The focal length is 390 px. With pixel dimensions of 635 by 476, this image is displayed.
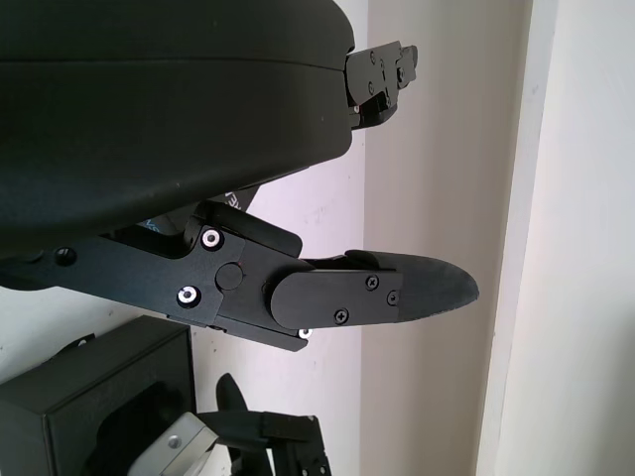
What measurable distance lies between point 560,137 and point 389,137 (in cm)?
19.0

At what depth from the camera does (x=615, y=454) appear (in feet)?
1.708

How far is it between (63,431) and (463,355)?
1.556ft

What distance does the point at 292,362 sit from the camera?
1.221 ft

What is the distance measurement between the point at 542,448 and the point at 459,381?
0.545 ft

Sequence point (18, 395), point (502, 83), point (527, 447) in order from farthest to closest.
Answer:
point (527, 447)
point (502, 83)
point (18, 395)

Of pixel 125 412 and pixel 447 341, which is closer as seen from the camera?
pixel 125 412

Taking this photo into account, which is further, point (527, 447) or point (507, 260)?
point (527, 447)

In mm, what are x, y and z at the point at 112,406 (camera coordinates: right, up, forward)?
(-86, -72, 162)

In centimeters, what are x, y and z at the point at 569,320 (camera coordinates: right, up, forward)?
(31.9, -10.9, 48.8)

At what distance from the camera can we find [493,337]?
1.486 feet

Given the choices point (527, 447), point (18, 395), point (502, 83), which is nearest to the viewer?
point (18, 395)

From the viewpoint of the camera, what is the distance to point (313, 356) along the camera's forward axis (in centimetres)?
41.1

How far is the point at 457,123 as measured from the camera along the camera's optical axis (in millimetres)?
446

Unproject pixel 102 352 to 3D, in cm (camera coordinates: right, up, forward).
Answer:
(-9.7, -5.3, 17.5)

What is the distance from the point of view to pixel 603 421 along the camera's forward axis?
512 mm

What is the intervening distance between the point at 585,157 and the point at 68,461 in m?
0.521

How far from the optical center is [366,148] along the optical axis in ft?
1.606

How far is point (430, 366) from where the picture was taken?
1.746 feet

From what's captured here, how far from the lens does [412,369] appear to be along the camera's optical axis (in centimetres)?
54.2

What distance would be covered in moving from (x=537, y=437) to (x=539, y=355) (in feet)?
0.433

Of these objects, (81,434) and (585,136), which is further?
(585,136)

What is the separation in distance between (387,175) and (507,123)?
0.145m
